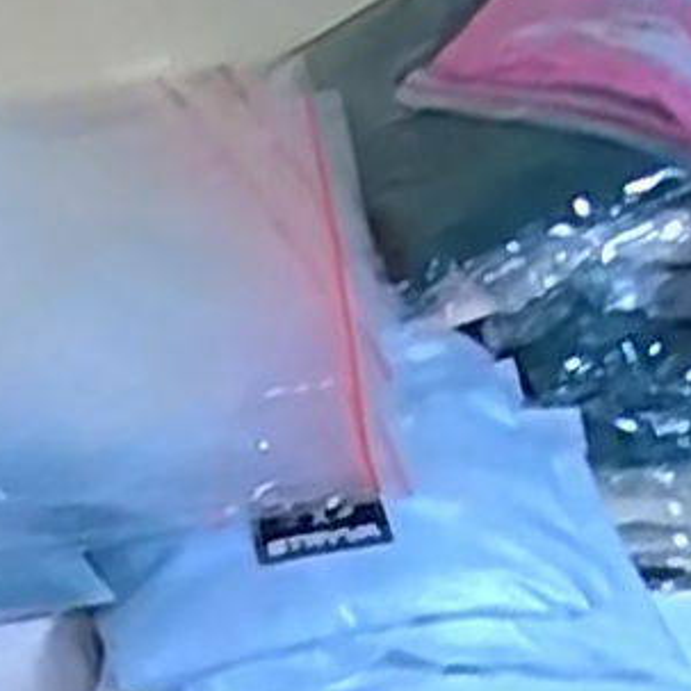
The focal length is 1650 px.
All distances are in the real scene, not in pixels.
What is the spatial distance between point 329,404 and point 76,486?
4.84 inches

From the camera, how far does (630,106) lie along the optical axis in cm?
88.1

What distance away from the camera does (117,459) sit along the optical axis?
703mm

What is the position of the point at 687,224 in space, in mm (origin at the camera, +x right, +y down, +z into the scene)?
(176, -62, 867)

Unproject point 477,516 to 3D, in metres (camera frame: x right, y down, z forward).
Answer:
(0.058, 0.075, 0.722)

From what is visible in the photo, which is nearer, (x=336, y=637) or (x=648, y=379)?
(x=336, y=637)

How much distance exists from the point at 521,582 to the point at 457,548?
0.104 feet

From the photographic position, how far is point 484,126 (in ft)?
2.848

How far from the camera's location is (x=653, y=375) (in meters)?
0.884

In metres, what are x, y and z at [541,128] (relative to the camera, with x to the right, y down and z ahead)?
(0.101, -0.111, 0.866)

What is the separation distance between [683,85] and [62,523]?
0.419 metres

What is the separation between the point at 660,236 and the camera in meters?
0.866

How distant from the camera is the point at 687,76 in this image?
90.7 centimetres

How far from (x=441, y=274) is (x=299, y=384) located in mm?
123

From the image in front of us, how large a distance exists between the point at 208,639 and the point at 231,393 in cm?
11.2

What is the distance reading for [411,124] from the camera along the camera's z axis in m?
0.879

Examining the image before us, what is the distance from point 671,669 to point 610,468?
0.552ft

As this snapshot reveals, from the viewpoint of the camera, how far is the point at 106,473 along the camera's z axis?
0.699m

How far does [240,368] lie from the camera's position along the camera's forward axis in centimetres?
74.0

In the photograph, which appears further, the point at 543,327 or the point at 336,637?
the point at 543,327
